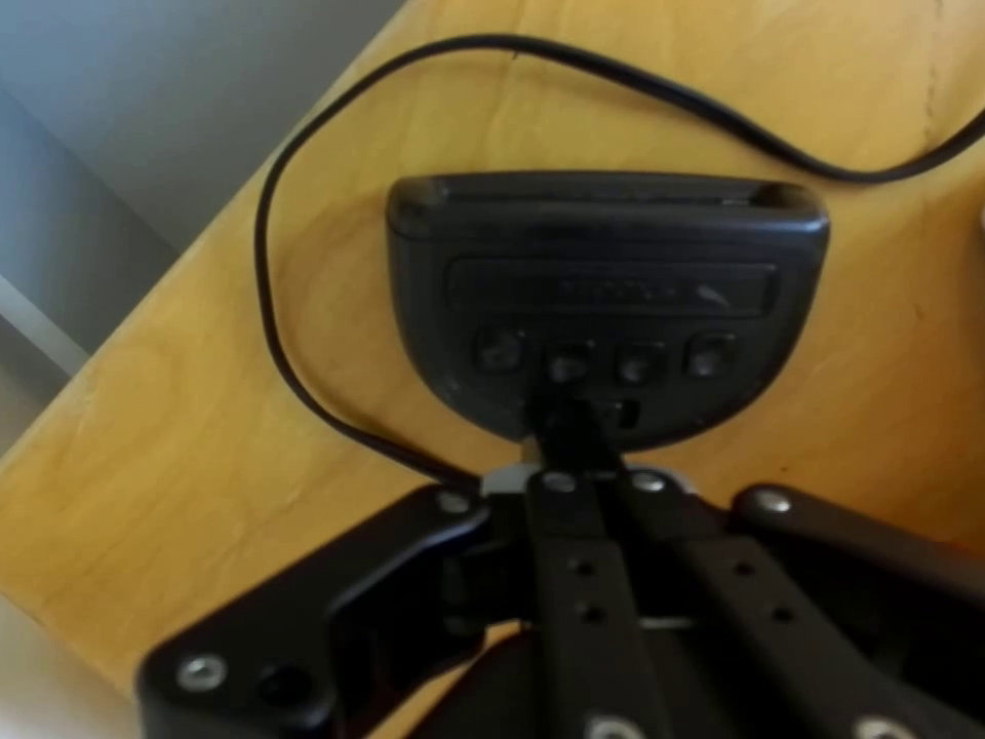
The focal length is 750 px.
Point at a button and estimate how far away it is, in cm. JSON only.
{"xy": [713, 347], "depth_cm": 16.5}
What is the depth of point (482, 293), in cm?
16.4
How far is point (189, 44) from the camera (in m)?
0.408
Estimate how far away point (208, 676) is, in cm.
8.4
